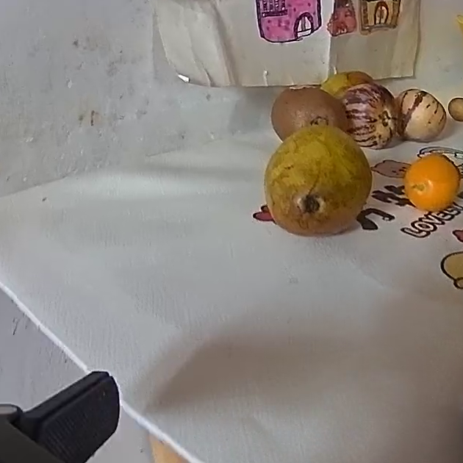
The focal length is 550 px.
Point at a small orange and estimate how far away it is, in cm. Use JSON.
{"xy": [432, 178], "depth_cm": 31.0}
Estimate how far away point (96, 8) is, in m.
0.314
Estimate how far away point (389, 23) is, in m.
0.546
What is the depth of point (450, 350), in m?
0.202
